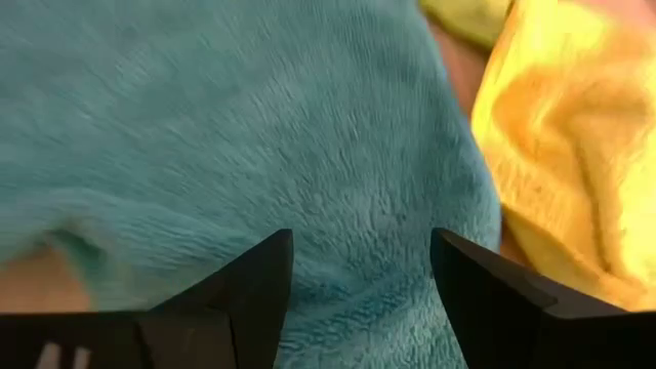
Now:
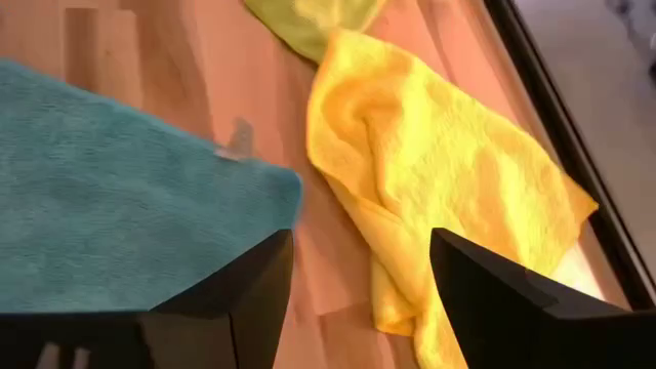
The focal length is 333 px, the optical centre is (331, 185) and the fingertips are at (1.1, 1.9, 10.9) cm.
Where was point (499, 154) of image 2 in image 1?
out of view
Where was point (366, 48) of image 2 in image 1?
[568, 22]
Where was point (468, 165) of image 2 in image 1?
out of view
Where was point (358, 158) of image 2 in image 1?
[564, 194]
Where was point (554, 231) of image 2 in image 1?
out of view
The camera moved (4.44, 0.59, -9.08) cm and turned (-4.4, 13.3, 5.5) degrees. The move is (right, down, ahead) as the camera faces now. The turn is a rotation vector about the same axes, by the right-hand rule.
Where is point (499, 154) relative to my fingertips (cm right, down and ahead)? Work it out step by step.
Match in image 1: out of view, so can't triangulate
Depth ≈ 29.4 cm
Right of the camera = (x - centre x) × depth / focal length = (499 - 331) × 29.4 / 333 = 14.8 cm
Down from the camera = (y - centre y) × depth / focal length = (154 - 185) × 29.4 / 333 = -2.7 cm
From the fingertips = (right, down, depth) - fingertips = (14.8, -2.7, 29.4) - (1.1, 1.9, 10.9) = (13.7, -4.6, 18.5) cm
Between the fingers? no
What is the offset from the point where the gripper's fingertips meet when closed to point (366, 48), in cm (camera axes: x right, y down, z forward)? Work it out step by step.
Match in image 1: (568, 22)
Lens distortion: small
Without the rotation = (568, 22) rotated by (4.4, -13.3, -5.5) degrees = (458, -6)
Parallax in x = 458 - 366 = 92 px
Pixels from centre = 458 - 331 = 127 px
Depth = (focal length × move right - pixels from centre × move ahead) / parallax = (333 × 4.44 - 127 × (-9.08)) / 92 = (1478.52 - (-1153.16)) / 92 = 2631.68 / 92 = 28.6 cm
Right of the camera = (x - centre x) × depth / focal length = (366 - 331) × 28.6 / 333 = 3.0 cm
Down from the camera = (y - centre y) × depth / focal length = (48 - 185) × 28.6 / 333 = -11.8 cm
From the fingertips = (right, down, depth) - fingertips = (3.0, -11.8, 28.6) - (1.1, 1.9, 10.9) = (1.9, -13.7, 17.7) cm
Between the fingers? no
